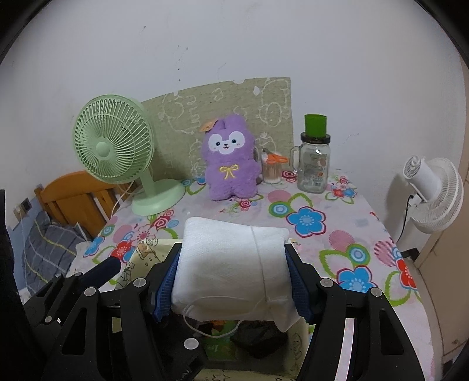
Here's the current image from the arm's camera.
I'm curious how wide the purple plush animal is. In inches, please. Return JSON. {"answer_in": 4.7}
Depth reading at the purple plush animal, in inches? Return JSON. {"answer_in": 16.3}
